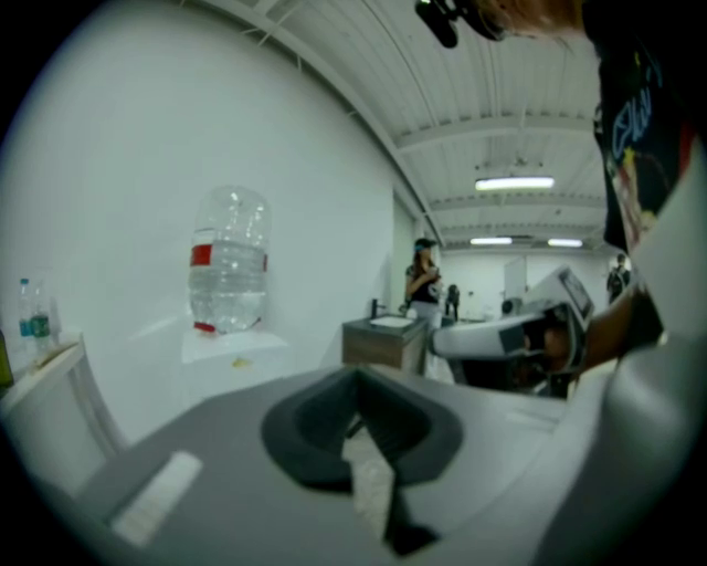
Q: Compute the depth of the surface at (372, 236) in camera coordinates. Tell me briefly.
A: Close to 1.58 m.
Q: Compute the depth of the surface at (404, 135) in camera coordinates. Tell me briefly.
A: Close to 1.62 m.
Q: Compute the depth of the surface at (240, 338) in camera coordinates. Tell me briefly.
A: Close to 0.42 m.
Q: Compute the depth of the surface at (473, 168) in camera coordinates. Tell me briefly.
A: Close to 1.97 m.
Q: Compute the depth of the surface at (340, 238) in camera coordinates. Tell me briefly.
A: Close to 1.19 m.
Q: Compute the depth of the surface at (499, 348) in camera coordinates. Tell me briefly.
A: Close to 0.10 m.
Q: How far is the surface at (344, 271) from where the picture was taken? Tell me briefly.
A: Around 1.23 m.
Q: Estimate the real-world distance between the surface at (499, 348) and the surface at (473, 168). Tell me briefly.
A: ~3.16 m
